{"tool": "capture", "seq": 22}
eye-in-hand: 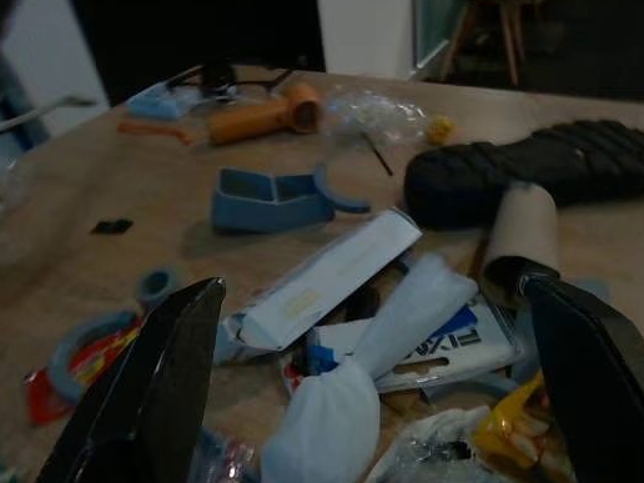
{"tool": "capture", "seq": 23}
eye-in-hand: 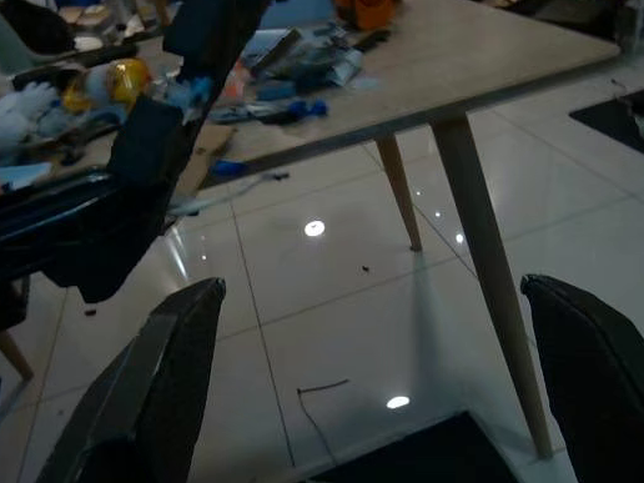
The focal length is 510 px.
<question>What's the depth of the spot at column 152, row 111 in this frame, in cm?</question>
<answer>approximately 19 cm</answer>
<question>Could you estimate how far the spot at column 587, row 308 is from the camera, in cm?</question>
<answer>approximately 9 cm</answer>
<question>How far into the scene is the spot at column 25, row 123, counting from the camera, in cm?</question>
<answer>approximately 60 cm</answer>
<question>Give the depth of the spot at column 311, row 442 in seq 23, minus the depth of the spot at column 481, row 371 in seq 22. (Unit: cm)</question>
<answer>74 cm</answer>
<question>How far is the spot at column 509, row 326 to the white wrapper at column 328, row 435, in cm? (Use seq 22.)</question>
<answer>approximately 12 cm</answer>
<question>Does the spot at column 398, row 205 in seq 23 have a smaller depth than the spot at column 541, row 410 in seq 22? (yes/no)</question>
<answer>no</answer>
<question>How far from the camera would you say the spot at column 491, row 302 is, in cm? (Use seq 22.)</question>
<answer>approximately 28 cm</answer>
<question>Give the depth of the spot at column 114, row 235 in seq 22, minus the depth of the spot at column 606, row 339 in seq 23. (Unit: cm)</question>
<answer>36 cm</answer>
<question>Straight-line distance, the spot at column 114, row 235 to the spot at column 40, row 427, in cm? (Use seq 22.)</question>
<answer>approximately 20 cm</answer>
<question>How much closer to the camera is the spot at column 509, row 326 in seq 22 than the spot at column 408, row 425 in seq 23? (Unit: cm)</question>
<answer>70 cm</answer>
